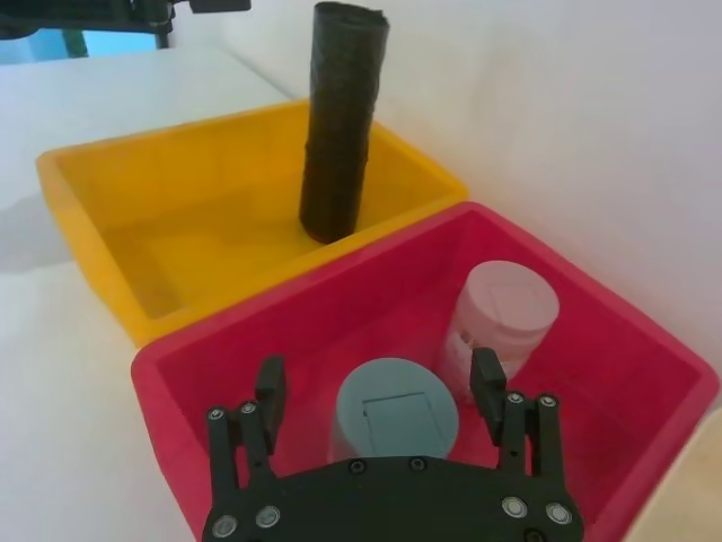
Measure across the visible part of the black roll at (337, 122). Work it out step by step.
Physical size: about 3.8 cm
Endpoints: (310, 121), (370, 125)
Apparent size = sqrt((370 - 310)^2 + (125 - 121)^2) = 60 px
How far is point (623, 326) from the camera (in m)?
0.25
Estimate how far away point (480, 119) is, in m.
0.35
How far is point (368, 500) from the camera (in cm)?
10.4
